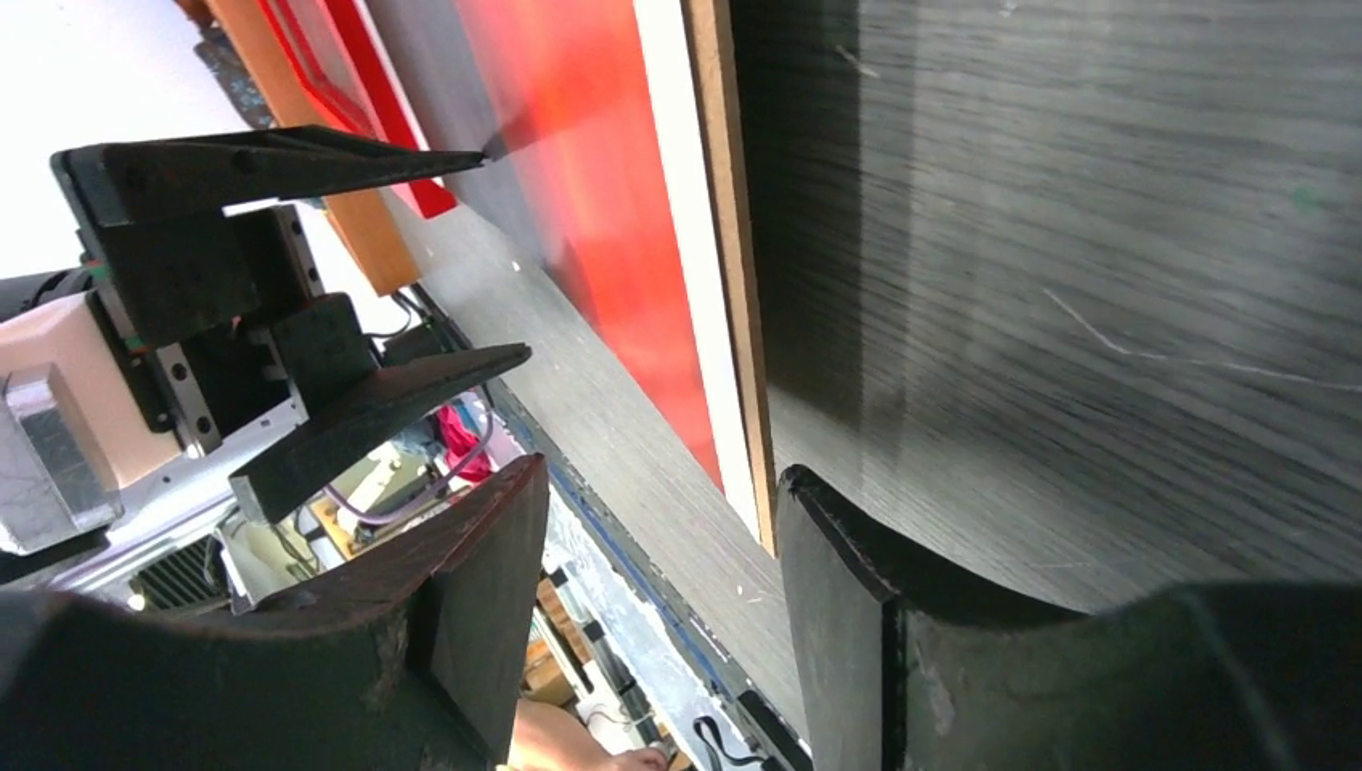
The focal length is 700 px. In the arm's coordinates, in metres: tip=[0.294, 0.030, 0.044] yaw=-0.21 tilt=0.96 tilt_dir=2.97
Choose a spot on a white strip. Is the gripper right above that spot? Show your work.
White strip: at (659, 57)
Going straight down, the gripper lands at: (796, 395)
Offset right in the picture: about -0.030 m
Offset up in the picture: about 0.073 m
Picture right, in the arm's axes = (cos(yaw), sin(yaw)) = (cos(-0.21), sin(-0.21)) = (0.978, -0.208)
Picture up, in the arm's axes = (-sin(yaw), cos(yaw)) = (0.208, 0.978)
Move = offset right * picture right + offset up * picture up = -0.030 * (0.978, -0.208) + 0.073 * (0.208, 0.978) = (-0.014, 0.078) m
Goal = tip + move = (0.294, 0.030) + (-0.014, 0.078) = (0.280, 0.108) m
Length of the move = sqrt((-0.014)^2 + 0.078^2) = 0.079 m
Lined up (within 0.02 m)? 0.079 >= 0.02, so no
